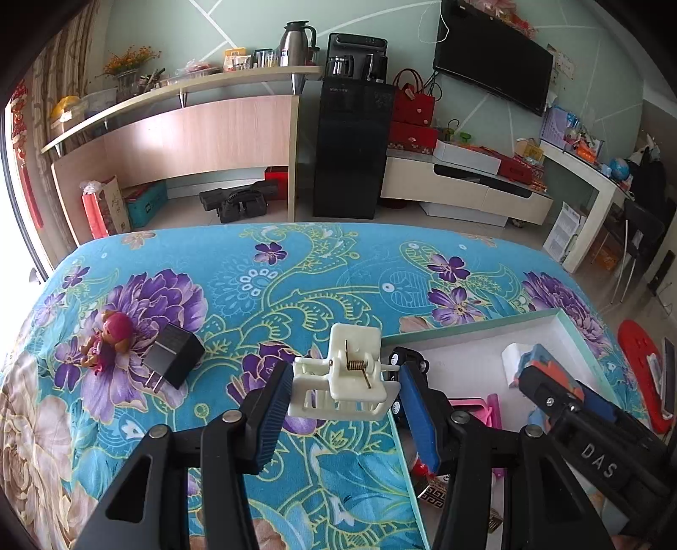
Operator: So which is further, the point at <304, 394> or the point at <224, 140>?
Robot: The point at <224, 140>.
Operator: So which is further, the point at <290, 393> or the point at <453, 223>?
Robot: The point at <453, 223>.
Operator: So which is further, the point at <205, 393> or the point at <361, 167>?
Robot: The point at <361, 167>.
Operator: What's the distance from my viewpoint to the point at <230, 160>?
Robot: 114.4 centimeters.
Operator: Determine the distance from the point at <453, 223> to the point at <304, 394>.
Robot: 156.2 centimeters.
